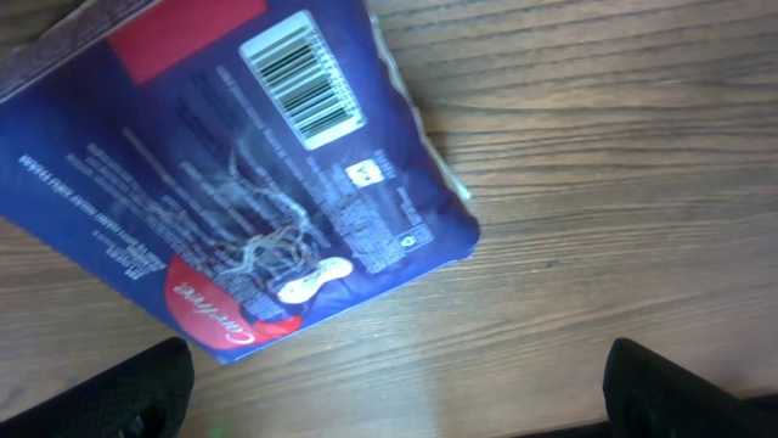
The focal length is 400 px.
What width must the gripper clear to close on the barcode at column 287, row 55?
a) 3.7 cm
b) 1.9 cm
b) 1.9 cm
